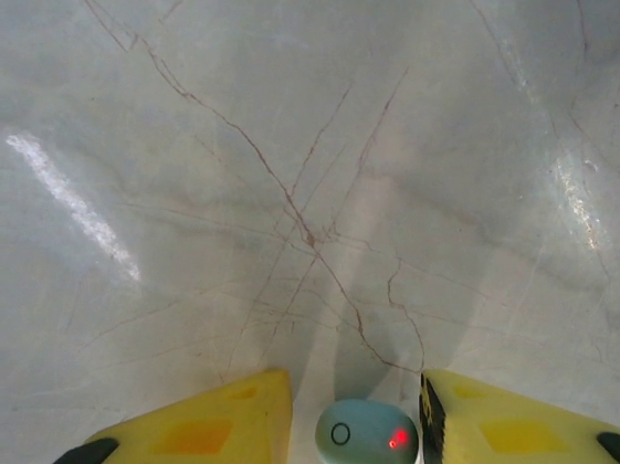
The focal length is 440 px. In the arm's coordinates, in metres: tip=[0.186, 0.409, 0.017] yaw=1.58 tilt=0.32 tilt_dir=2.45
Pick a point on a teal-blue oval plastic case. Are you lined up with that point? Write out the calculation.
Teal-blue oval plastic case: at (367, 439)
Where the gripper would land: (355, 391)
Error right in the picture ≈ 0.000 m
Error up in the picture ≈ -0.006 m
Picture right, in the arm's axes = (cos(yaw), sin(yaw)) = (cos(1.58), sin(1.58)) = (-0.009, 1.000)
Picture up, in the arm's axes = (-sin(yaw), cos(yaw)) = (-1.000, -0.009)
Move = error right * picture right + error up * picture up = 0.000 * (-0.009, 1.000) + (-0.006) * (-1.000, -0.009) = (0.006, 0.000) m
Goal = tip + move = (0.186, 0.409) + (0.006, 0.000) = (0.192, 0.409) m
Length of the move = sqrt(0.006^2 + 0.000^2) = 0.006 m
Lined up (within 0.02 m)? 0.006 < 0.02, so yes
